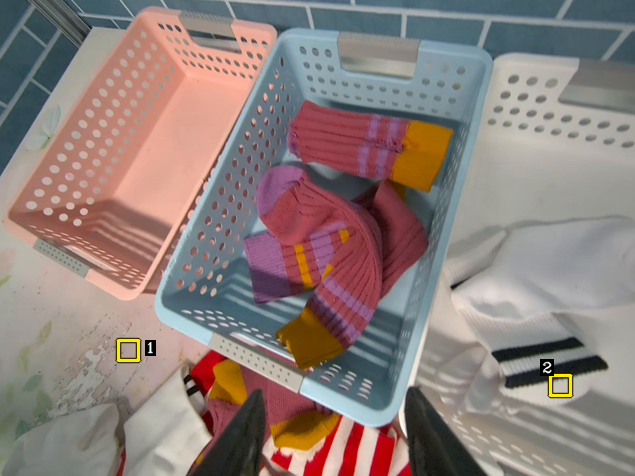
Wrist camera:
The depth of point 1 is 32.1 cm.
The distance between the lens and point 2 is 18.6 cm.
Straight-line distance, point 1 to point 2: 42.4 cm.
